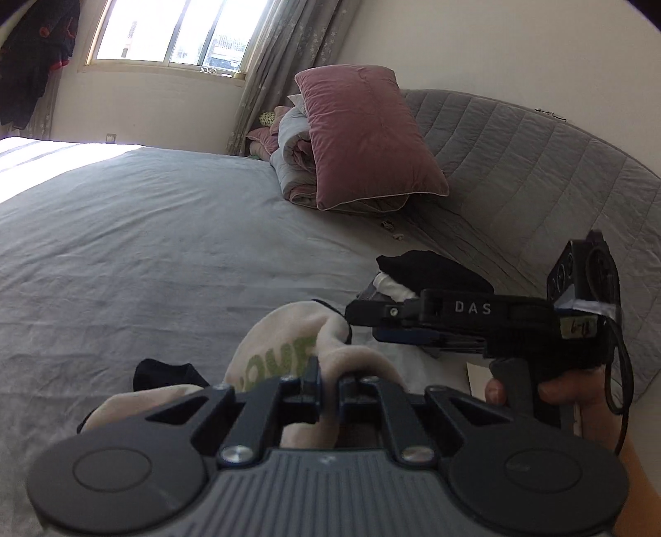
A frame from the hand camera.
How far are the bed at (165, 231) and the spot at pixel (205, 114) from each other (mm)? Format: JSON
Answer: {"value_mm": 1999}
What distance separates the spot at pixel (301, 62) from the camera (mm)? Format: JSON
Answer: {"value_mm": 1967}
What's the depth of the spot at pixel (77, 302) in this frame (mm)? Format: JSON
Answer: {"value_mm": 337}
Is it the case that the spot at pixel (422, 509) is closer to the camera than the bed at (165, 231)? Format: JSON
Answer: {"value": true}
Does the spot at pixel (195, 328) fall at a range of less than 500 millimeters from the camera? Format: JSON
Answer: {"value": true}
Tell me how far it is between the spot at pixel (195, 328) and the spot at pixel (301, 62). Measure in mm. Format: JSON
Answer: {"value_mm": 2442}
